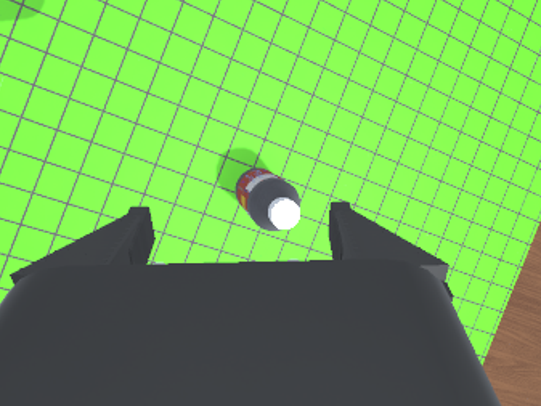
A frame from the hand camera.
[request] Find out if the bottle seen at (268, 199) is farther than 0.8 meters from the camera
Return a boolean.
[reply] False
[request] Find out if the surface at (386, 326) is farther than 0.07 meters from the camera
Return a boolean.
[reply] True
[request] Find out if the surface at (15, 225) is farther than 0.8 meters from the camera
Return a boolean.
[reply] False
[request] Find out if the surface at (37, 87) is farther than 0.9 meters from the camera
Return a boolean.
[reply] False
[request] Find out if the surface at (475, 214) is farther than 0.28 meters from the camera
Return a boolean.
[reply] True
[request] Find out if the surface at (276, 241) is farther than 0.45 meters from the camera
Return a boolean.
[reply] True
